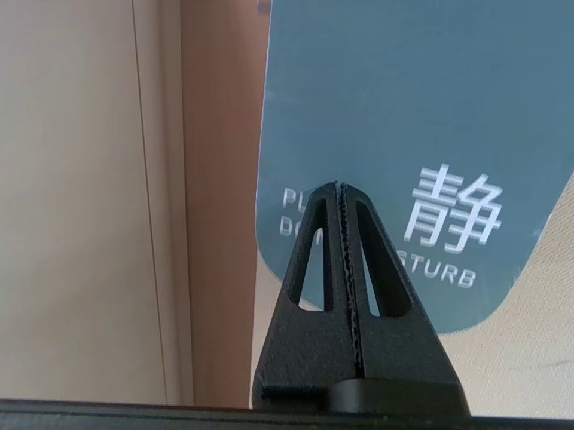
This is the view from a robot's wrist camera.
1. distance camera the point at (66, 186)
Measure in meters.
0.433m from the camera.
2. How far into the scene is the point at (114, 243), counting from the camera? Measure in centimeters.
About 51.7cm from the camera.
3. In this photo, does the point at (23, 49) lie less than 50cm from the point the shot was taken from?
yes
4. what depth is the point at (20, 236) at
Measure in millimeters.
Maybe 421mm.
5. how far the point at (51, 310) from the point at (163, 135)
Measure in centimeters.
Just about 25.8cm.
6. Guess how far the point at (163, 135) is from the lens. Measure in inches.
The point at (163, 135) sits about 19.7in away.
